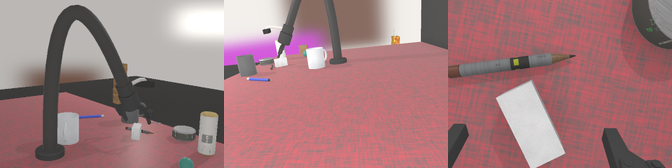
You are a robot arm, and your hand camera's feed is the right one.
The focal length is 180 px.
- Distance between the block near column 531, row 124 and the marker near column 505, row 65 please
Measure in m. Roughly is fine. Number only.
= 0.06
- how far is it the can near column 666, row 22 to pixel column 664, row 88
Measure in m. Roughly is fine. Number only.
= 0.07
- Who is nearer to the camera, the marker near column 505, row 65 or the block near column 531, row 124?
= block
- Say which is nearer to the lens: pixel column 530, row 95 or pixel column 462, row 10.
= pixel column 530, row 95
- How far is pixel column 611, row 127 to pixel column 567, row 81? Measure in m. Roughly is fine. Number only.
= 0.07
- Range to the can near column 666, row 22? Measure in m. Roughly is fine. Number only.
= 0.16
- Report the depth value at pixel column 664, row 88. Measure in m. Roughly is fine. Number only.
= 0.20
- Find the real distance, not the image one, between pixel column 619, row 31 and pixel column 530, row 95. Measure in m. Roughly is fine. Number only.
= 0.12
